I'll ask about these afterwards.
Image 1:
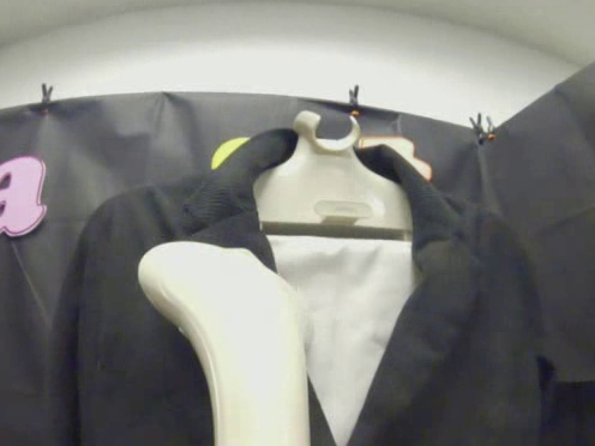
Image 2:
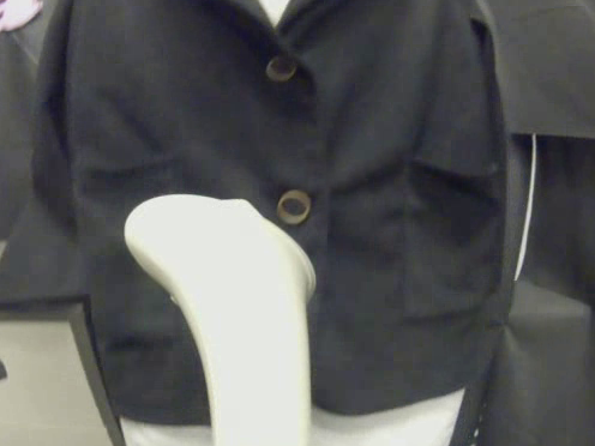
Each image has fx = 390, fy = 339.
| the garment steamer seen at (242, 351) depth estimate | 0.113 m |
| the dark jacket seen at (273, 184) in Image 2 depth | 0.281 m |
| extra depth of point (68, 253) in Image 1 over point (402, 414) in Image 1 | 0.464 m |
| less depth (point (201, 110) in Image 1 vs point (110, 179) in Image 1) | point (110, 179) in Image 1 |
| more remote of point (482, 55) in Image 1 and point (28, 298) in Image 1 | point (482, 55) in Image 1 |
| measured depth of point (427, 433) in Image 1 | 0.209 m |
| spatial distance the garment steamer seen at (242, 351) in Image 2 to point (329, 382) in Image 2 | 0.209 m |
